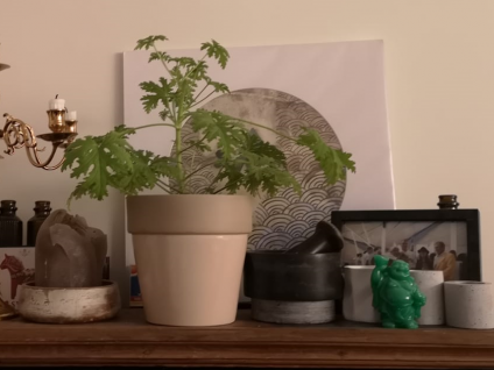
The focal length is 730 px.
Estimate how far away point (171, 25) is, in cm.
117.7
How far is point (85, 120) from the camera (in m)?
1.167
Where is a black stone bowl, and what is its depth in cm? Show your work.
Position in the image: (293, 276)
Edge pixels: (244, 274), (343, 278)
Apparent size = √((343 - 244)² + (278 - 274)²) = 99 px
Real size ≈ 12.3 cm
Depth = focal length · real size / apparent size = 730 · 12.3 / 99 = 90.7 cm
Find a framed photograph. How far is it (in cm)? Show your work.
Position in the image: (414, 240)
Edge pixels: (331, 221), (479, 247)
Apparent size = √((479 - 331)² + (247 - 221)²) = 150 px
Real size ≈ 20.8 cm
Depth = focal length · real size / apparent size = 730 · 20.8 / 150 = 101.2 cm
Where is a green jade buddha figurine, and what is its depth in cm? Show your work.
Position in the image: (396, 294)
Edge pixels: (380, 255), (409, 327)
Apparent size = √((409 - 380)² + (327 - 255)²) = 78 px
Real size ≈ 9.2 cm
Depth = focal length · real size / apparent size = 730 · 9.2 / 78 = 86.1 cm
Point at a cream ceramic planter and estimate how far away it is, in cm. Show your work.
Position in the image: (190, 255)
Edge pixels: (189, 194), (191, 325)
Apparent size = √((191 - 189)² + (325 - 194)²) = 131 px
Real size ≈ 15.8 cm
Depth = focal length · real size / apparent size = 730 · 15.8 / 131 = 88.0 cm
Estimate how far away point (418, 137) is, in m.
1.111
